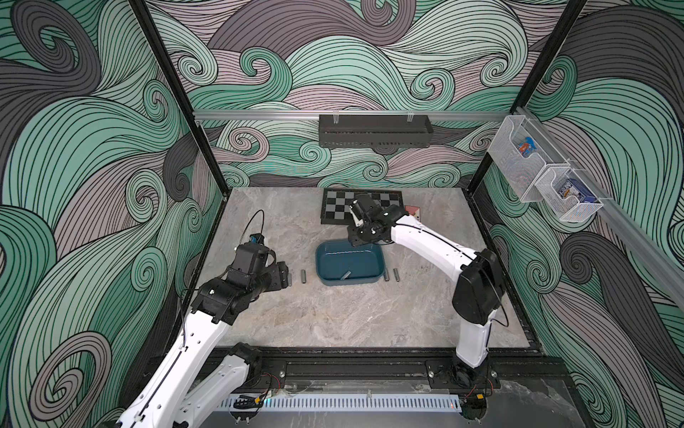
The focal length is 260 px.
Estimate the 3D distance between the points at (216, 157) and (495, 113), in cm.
113.9
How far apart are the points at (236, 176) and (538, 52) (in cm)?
122.5
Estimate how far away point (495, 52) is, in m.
0.82
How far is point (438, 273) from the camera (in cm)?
96.1
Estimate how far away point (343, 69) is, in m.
0.86
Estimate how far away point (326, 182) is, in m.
1.25
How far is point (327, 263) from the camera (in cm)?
98.2
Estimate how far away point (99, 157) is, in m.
0.61
